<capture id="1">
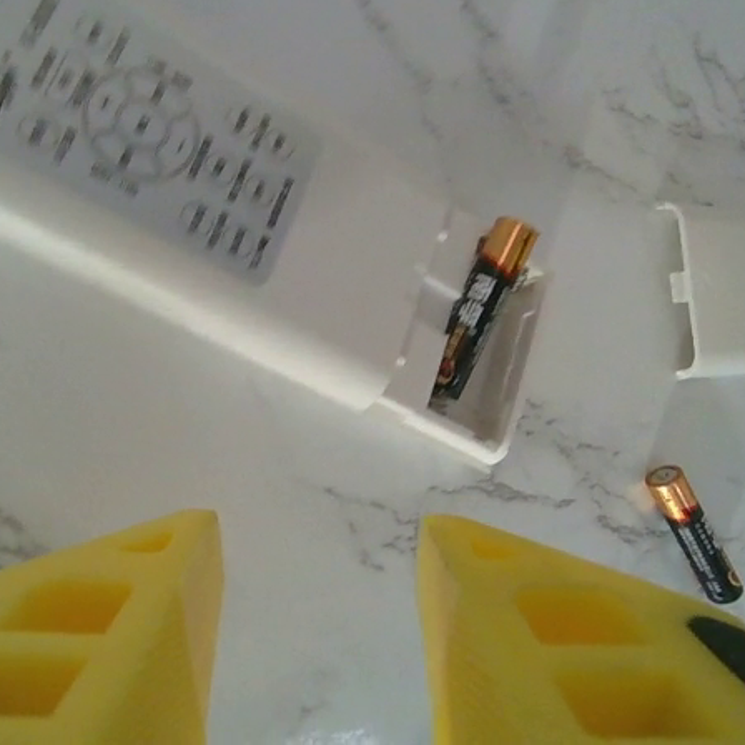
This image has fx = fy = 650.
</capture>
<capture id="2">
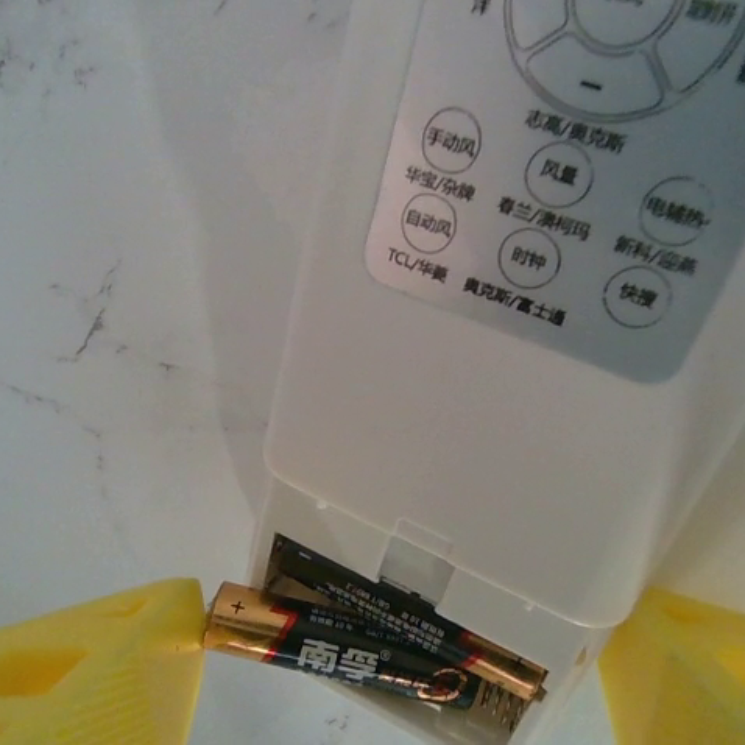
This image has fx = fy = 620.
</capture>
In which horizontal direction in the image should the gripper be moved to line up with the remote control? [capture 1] left
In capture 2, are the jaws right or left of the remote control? left
